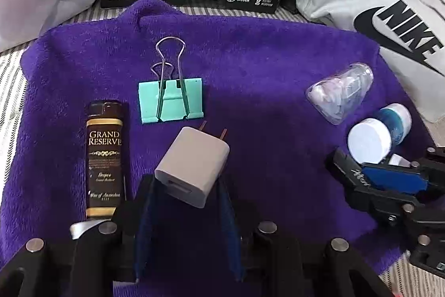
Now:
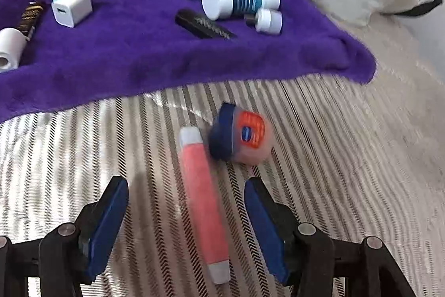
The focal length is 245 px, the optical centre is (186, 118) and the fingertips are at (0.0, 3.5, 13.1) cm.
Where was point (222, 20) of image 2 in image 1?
[370, 166]
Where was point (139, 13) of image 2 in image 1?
[279, 152]
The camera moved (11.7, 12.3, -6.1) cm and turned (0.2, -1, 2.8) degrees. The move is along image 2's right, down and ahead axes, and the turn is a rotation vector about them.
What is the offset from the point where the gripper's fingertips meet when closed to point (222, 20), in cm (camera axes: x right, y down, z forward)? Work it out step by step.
Same point in image 1: (370, 166)
Lens distortion: too large to triangulate
Depth ≈ 21.7 cm
Right of the camera ≈ 3.4 cm
Down from the camera ≈ -9.3 cm
Offset = (right, down, depth) − fingertips = (3.4, -9.3, 21.7) − (0.0, 3.5, 13.1) = (3.4, -12.8, 8.6) cm
Is that point where the fingertips would close? no
